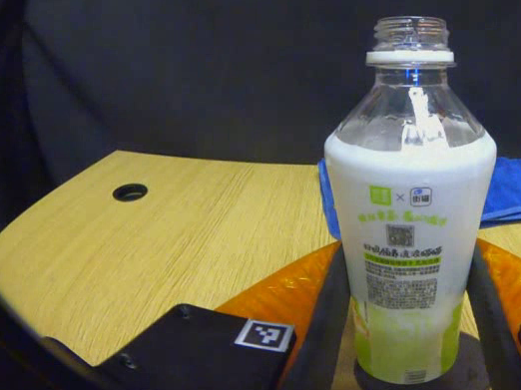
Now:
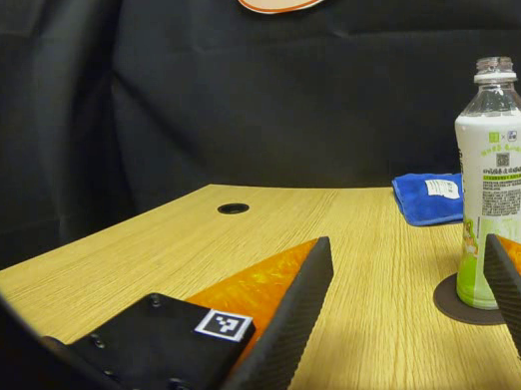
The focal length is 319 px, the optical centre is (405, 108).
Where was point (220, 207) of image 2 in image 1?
[116, 191]
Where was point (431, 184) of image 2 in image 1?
hidden
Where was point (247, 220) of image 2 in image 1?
[143, 211]
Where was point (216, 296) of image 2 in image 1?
on the gripper
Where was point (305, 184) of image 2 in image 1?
[218, 157]
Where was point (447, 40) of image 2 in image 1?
out of view
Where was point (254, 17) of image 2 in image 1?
out of view
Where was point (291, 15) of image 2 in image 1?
out of view
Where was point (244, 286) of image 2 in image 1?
on the gripper
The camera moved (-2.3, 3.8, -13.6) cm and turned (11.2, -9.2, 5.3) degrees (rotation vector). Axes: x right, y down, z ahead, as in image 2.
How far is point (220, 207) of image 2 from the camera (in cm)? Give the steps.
In image 1: (116, 191)
Lens distortion: too large to triangulate
Depth by eye ~ 48.3 cm
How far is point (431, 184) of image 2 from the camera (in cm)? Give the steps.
In image 1: hidden, so can't triangulate
Depth by eye ~ 53.1 cm
